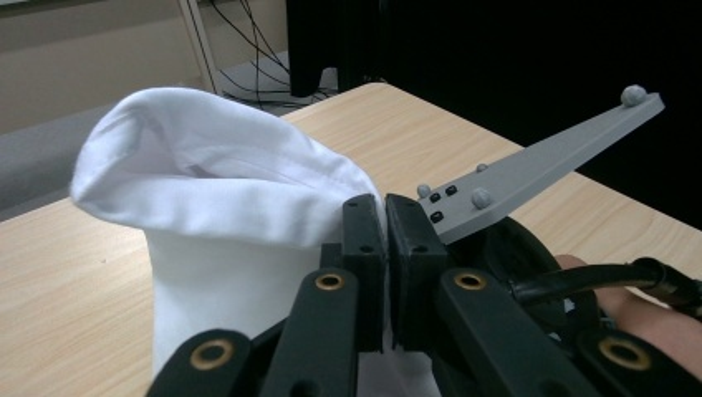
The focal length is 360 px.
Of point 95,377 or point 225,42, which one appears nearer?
point 95,377

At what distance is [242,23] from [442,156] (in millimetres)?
1363

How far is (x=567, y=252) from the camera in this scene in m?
0.276

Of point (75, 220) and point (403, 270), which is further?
point (75, 220)

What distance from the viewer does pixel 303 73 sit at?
1.465m

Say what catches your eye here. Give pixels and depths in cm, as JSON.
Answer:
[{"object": "white cloth", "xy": [224, 205], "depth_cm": 11.0}]

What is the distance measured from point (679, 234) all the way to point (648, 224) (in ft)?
0.068

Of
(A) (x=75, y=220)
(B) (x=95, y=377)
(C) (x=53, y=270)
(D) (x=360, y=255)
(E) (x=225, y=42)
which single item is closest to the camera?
(D) (x=360, y=255)

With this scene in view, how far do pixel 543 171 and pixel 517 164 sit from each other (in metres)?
0.015

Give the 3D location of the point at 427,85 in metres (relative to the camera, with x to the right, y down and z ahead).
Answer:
(0.238, -0.351, 1.106)

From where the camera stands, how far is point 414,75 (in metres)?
1.151

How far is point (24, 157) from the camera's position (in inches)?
66.27

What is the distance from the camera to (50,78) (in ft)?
3.940

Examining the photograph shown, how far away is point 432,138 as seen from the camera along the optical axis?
404mm

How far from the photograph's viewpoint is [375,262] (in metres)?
0.076

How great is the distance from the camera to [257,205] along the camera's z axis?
113mm

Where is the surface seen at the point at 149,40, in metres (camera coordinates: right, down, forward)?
(-0.740, -0.585, 1.314)

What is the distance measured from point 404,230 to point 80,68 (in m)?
1.561
